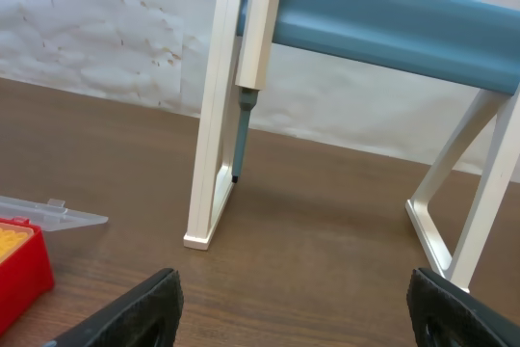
Operator: What's the along-axis gap between the gripper tips and the pipette at (x=246, y=92)?
(A) 0.188 meters
(B) 0.109 meters
(C) 0.325 meters
Robot: (A)
Operator: In this wrist-cam shot, is the pipette at (x=246, y=92) on the left or the right side of the fingers?
(A) right
(B) left
Robot: (B)
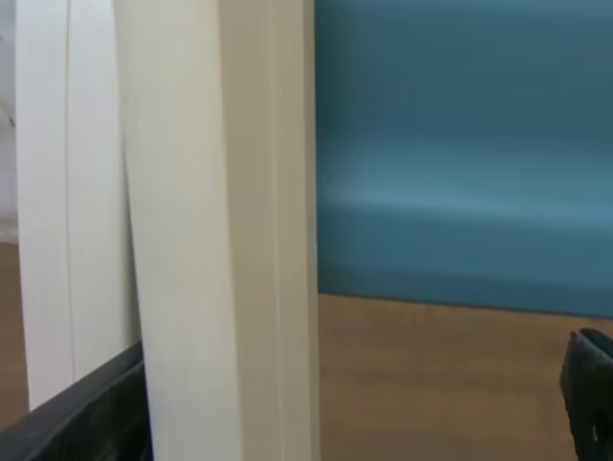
Operator: In this wrist-cam shot, is the pipette at (x=211, y=172) on the left or the right side of the fingers?
(A) right
(B) left
Robot: (B)
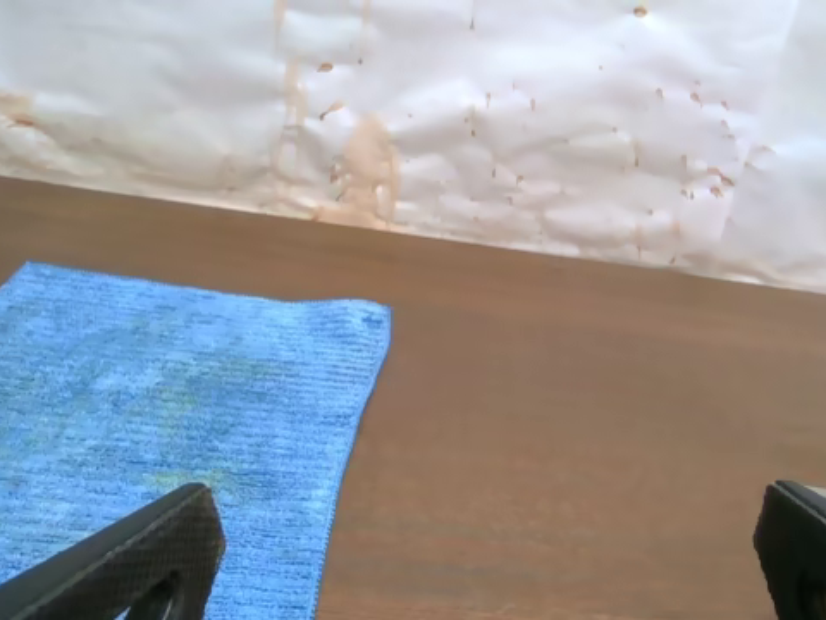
Operator: In this wrist-cam shot, is the cloth at (x=126, y=414) on the left or the right side of the fingers?
(A) left
(B) right
Robot: (A)
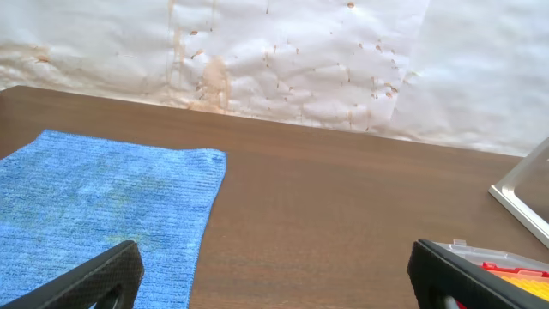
Operator: In this wrist-cam shot, is the cloth at (x=94, y=214) on the left or the right side of the fingers?
(A) left
(B) right
Robot: (A)
